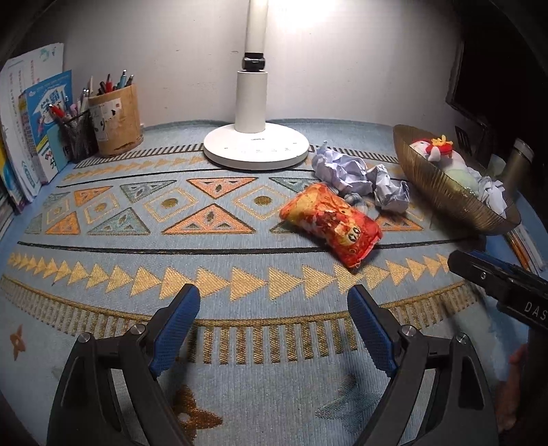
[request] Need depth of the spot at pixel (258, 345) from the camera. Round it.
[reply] Approx. 0.12 meters
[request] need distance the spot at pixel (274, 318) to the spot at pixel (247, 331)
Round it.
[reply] Approx. 0.02 meters
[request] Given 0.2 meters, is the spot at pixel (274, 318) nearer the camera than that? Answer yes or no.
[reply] Yes
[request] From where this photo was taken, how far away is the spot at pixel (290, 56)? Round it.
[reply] Approx. 0.28 meters
